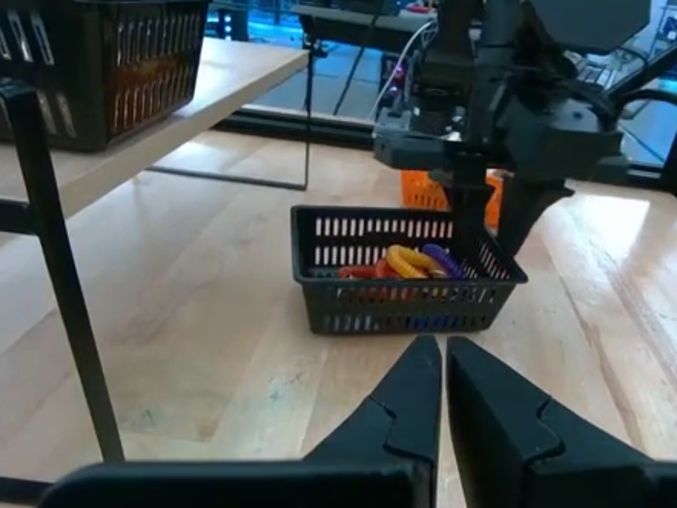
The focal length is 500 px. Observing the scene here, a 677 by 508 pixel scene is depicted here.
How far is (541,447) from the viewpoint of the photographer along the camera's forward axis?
0.06m

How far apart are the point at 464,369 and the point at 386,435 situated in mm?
28

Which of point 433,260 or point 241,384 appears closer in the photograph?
point 241,384

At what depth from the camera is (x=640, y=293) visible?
41.9 centimetres

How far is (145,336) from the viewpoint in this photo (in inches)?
13.30

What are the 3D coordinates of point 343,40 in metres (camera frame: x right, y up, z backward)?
(0.013, 0.486, -1.147)

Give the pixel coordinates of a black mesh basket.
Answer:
(404,300)

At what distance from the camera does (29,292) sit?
0.38 meters

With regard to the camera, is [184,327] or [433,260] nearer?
[184,327]

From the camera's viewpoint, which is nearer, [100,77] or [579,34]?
[100,77]

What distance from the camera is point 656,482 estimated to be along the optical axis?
33mm

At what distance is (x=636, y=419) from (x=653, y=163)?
55.4 cm

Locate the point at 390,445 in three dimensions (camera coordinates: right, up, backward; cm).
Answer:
(0.7, -2.4, -6.0)

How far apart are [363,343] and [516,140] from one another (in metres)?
0.17

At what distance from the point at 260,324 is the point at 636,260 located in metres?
0.38

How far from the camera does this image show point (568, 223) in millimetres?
549

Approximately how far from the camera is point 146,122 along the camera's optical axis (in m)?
0.22

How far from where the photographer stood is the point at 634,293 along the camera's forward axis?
0.42 m
